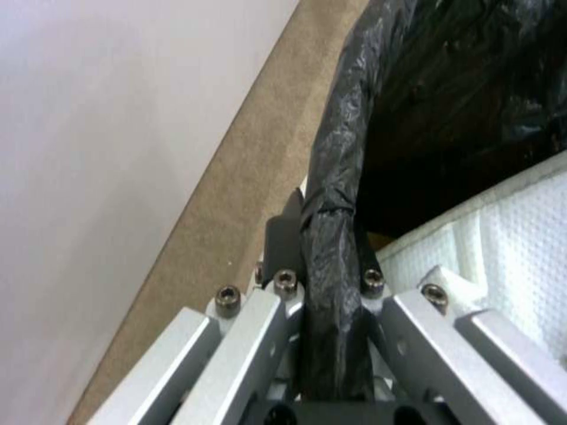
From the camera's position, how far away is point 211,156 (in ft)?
2.040

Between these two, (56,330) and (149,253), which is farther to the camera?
(149,253)

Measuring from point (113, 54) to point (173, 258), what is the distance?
295mm

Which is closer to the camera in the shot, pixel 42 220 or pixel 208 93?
pixel 42 220

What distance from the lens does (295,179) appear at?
63.0 cm

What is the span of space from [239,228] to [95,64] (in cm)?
32.4

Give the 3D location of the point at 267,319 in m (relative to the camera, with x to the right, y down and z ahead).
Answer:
(-0.005, 0.022, 0.080)

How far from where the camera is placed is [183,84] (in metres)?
0.454

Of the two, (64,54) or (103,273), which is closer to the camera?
(64,54)

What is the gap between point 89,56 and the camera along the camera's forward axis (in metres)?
0.291

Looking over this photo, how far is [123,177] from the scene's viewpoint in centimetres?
38.7

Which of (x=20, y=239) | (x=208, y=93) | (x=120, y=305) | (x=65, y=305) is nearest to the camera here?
(x=20, y=239)

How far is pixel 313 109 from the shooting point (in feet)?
2.369

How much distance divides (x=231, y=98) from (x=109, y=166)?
32.7cm

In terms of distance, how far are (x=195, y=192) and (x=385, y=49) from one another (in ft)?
1.709

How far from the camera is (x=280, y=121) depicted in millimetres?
697

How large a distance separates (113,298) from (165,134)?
20.5 centimetres

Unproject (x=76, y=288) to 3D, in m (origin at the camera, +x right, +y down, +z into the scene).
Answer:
(-0.263, 0.072, 0.364)

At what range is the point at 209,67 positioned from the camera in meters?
0.515

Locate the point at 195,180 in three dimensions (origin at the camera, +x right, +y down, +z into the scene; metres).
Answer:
(-0.179, -0.049, 0.583)

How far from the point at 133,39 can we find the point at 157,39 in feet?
0.141

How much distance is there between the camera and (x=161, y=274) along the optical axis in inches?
20.58

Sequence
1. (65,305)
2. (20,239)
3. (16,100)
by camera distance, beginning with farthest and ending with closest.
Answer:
(65,305) → (20,239) → (16,100)
